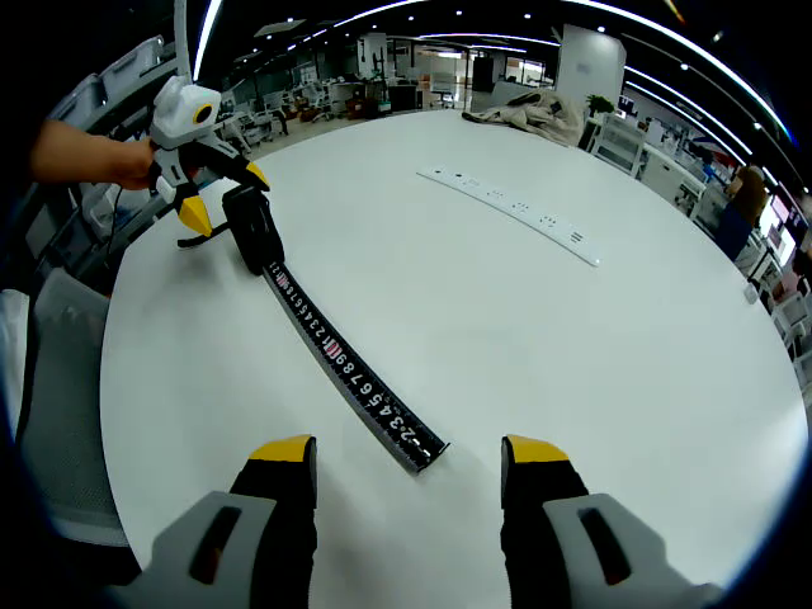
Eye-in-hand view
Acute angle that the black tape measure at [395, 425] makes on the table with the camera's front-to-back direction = 40°
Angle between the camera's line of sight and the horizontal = 51°
